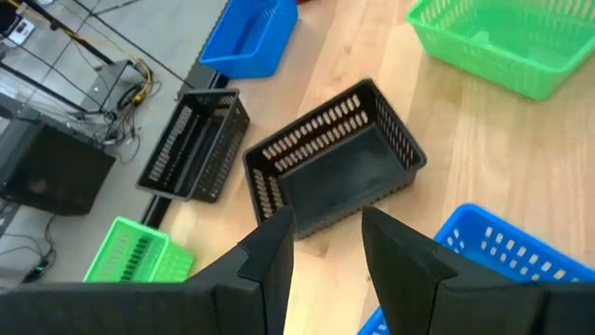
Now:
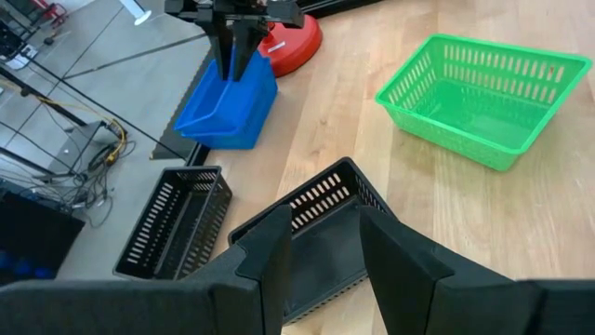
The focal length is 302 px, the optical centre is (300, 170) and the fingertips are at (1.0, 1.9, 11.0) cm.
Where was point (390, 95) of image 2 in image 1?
[423, 14]
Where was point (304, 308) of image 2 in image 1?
[312, 225]
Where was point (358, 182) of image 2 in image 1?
[378, 107]
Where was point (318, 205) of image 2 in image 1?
[335, 130]
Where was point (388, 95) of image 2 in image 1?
[420, 13]
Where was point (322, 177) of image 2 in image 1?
[340, 99]
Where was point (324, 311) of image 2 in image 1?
[333, 230]
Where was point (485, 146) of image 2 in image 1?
[522, 66]
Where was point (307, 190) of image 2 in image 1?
[324, 112]
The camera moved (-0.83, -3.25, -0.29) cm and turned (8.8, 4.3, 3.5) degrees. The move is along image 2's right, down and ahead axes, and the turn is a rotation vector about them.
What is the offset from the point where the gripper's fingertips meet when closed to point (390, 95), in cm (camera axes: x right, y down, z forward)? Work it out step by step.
Match in image 1: (423, 14)
Lens distortion: small
Corrected for the turn = (423, 14) rotated by (-8.8, -4.3, -3.5) degrees = (383, 66)
Shift in y = 66 − 95 = -29 px
Pixels from centre = 66 − 170 = -104 px
Depth = (focal length × move down − pixels from centre × move ahead) / shift = (302 × (-3.25) − (-104) × (-0.29)) / (-29) = (-981.5 − 30.16) / (-29) = -1011.66 / (-29) = 34.9 cm
Right of the camera = (x − centre x) × depth / focal length = (390 − 300) × 34.9 / 302 = 10.4 cm
Down from the camera = (y − centre y) × depth / focal length = (95 − 170) × 34.9 / 302 = -8.7 cm
From the fingertips = (right, down, depth) − fingertips = (10.4, -8.7, 34.9) − (1.0, 1.9, 11.0) = (9.4, -10.6, 23.9) cm
Would the fingertips close on that exact spot? no
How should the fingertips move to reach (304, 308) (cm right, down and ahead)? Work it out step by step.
Match in image 1: (312, 225)
Lens distortion: small
Corrected for the turn = (312, 225) rotated by (-8.8, -4.3, -3.5) degrees = (294, 274)
Shift in y = 274 − 308 = -34 px
Pixels from centre = 274 − 170 = 104 px
Depth = (focal length × move down − pixels from centre × move ahead) / shift = (302 × (-3.25) − 104 × (-0.29)) / (-34) = (-981.5 − (-30.16)) / (-34) = -951.34 / (-34) = 28.0 cm
Right of the camera = (x − centre x) × depth / focal length = (304 − 300) × 28.0 / 302 = 0.4 cm
Down from the camera = (y − centre y) × depth / focal length = (308 − 170) × 28.0 / 302 = 12.8 cm
From the fingertips = (right, down, depth) − fingertips = (0.4, 12.8, 28.0) − (1.0, 1.9, 11.0) = (-0.6, 10.9, 17.0) cm
Would the fingertips close on that exact spot? no
